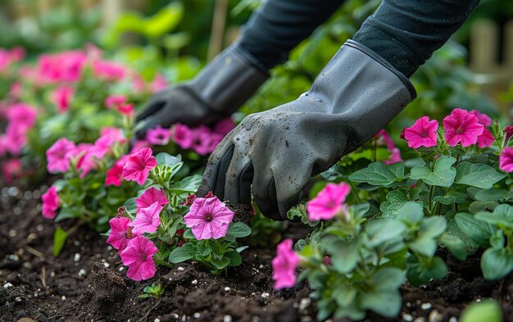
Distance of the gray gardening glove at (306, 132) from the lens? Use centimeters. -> around 91.9 centimeters
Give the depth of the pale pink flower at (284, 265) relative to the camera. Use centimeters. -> around 80.4 centimeters
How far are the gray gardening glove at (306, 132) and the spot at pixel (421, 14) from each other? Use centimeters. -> around 17.0 centimeters
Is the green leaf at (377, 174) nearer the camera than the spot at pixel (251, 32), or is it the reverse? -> the green leaf at (377, 174)
